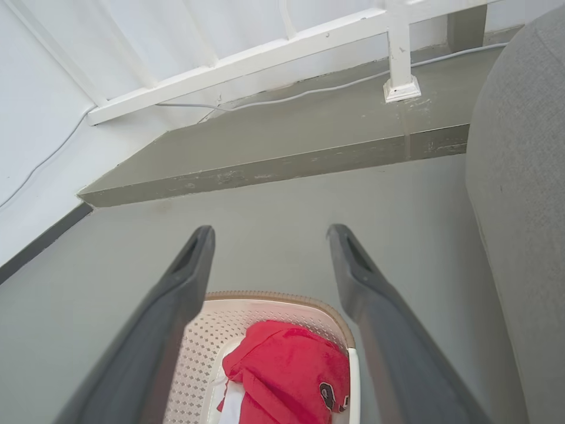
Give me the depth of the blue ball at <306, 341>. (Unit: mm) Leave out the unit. Not visible
Who is nearer to the camera, point <348, 46> or the basket at <249, 296>? basket at <249, 296>
